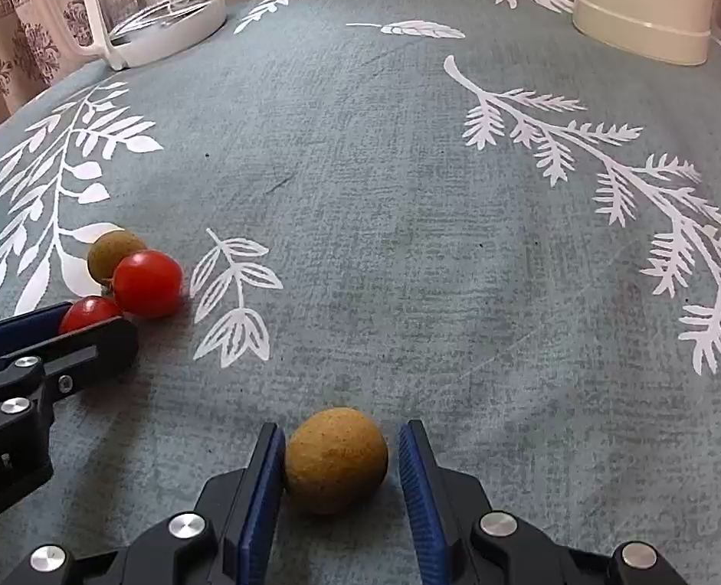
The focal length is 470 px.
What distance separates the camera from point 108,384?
0.502 feet

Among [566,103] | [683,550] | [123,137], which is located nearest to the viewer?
[683,550]

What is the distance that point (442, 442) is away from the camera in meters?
0.125

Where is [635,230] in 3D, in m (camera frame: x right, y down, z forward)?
(0.110, -0.026, 0.166)

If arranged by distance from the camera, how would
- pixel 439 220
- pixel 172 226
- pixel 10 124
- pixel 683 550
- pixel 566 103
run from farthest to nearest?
1. pixel 10 124
2. pixel 566 103
3. pixel 172 226
4. pixel 439 220
5. pixel 683 550

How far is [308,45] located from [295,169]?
0.178m

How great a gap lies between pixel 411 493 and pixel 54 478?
0.392ft

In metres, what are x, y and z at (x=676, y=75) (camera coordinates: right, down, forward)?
(0.229, -0.160, 0.259)

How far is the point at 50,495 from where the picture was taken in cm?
12.1

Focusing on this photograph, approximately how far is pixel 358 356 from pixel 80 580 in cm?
10.6

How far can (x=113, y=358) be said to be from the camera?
0.452 feet

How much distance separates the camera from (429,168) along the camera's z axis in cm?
20.6

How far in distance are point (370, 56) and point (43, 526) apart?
32.4 cm

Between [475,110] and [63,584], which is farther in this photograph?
[475,110]

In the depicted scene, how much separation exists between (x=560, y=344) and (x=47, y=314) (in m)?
0.181

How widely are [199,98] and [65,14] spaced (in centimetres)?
51.1

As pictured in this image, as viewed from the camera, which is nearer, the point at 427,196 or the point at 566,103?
the point at 427,196

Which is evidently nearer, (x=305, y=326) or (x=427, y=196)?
(x=305, y=326)

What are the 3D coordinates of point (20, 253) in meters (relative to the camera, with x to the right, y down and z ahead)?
(-0.198, -0.026, 0.223)

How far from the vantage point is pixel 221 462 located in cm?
12.9

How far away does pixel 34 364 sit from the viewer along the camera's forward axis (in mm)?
102

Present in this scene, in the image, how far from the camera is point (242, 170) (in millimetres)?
231

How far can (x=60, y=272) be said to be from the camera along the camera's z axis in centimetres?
20.3
